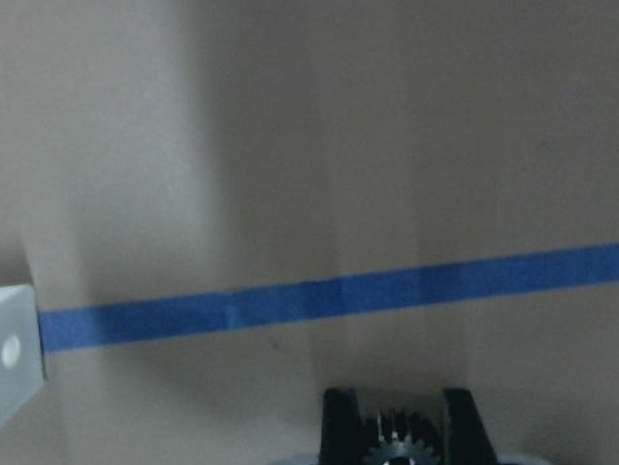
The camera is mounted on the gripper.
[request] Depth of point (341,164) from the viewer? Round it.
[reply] Approx. 6 in
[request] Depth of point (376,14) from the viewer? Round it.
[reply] Approx. 5 in
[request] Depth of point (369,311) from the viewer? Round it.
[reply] Approx. 6 in
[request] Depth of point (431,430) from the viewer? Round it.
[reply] Approx. 5 in
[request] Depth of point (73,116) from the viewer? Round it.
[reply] Approx. 5 in
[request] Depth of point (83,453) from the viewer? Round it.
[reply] Approx. 6 in
